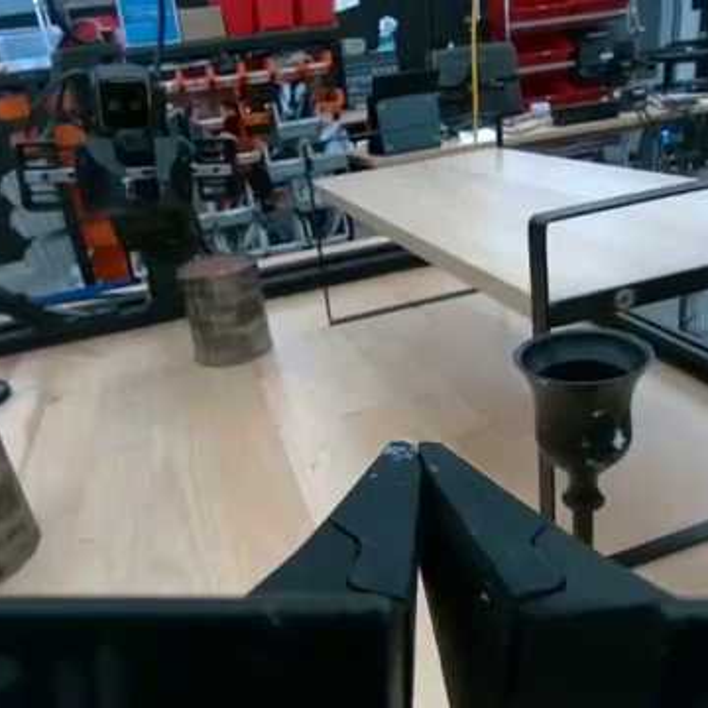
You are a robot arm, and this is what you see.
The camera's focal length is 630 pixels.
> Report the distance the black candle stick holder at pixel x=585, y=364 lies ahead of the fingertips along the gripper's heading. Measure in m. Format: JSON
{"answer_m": 0.054}
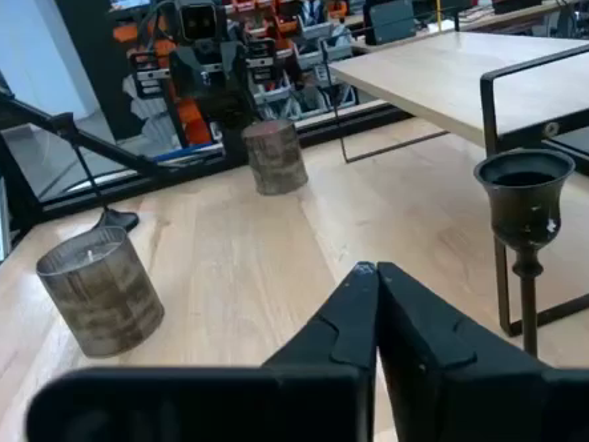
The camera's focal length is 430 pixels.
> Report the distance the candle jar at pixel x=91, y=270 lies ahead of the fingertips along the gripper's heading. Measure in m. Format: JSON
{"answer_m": 0.202}
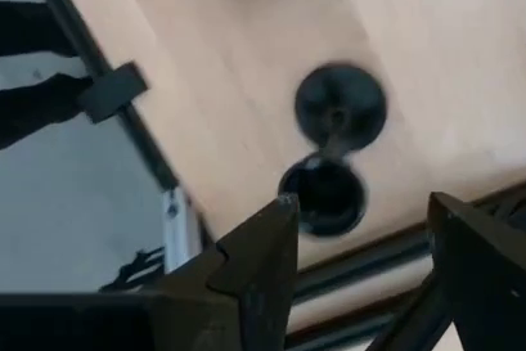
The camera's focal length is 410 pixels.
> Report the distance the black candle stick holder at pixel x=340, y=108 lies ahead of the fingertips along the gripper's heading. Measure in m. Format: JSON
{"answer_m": 0.206}
